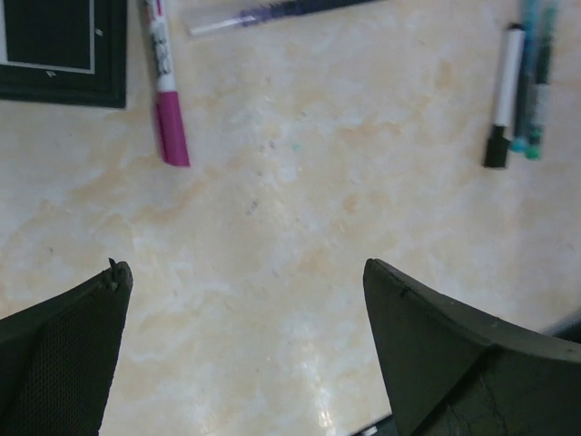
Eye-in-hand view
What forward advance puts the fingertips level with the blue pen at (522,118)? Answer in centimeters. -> 17 cm
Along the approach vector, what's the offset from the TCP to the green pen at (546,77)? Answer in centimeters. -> 20 cm
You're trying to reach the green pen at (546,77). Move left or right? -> right
